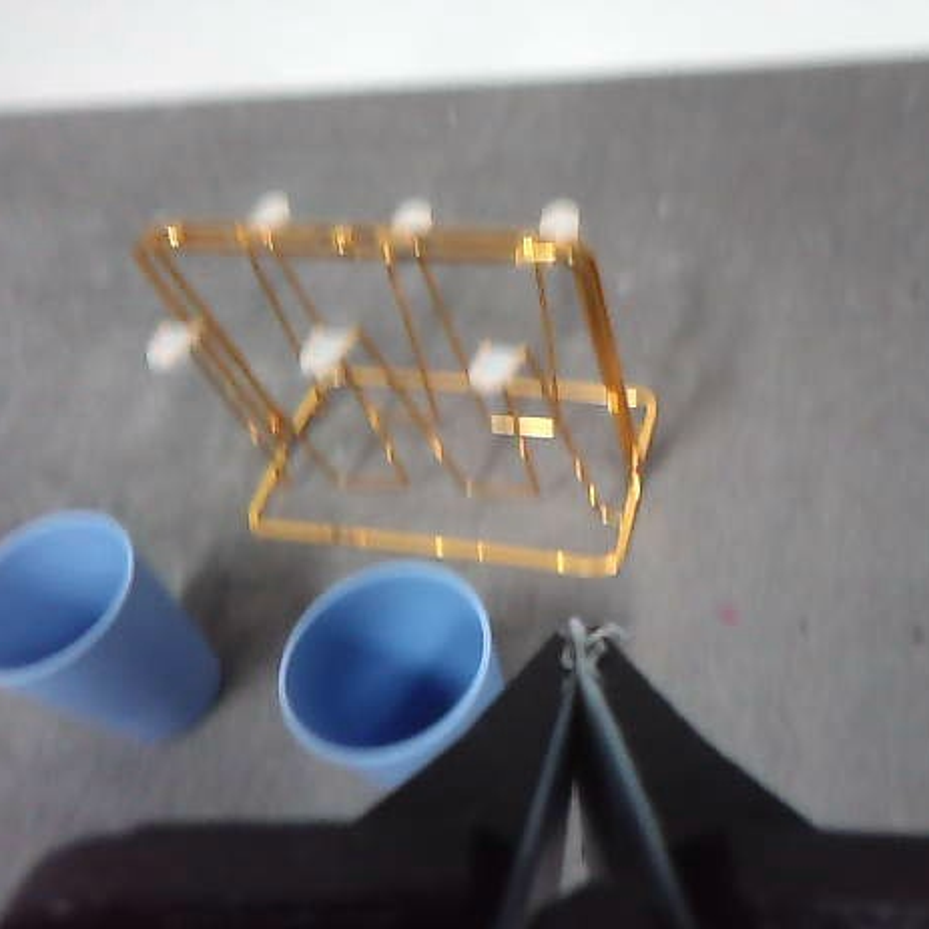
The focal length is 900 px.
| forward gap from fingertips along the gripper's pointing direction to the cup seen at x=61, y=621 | 26.4 centimeters |
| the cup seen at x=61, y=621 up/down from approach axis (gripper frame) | down 14.7 centimeters |
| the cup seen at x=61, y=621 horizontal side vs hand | left |
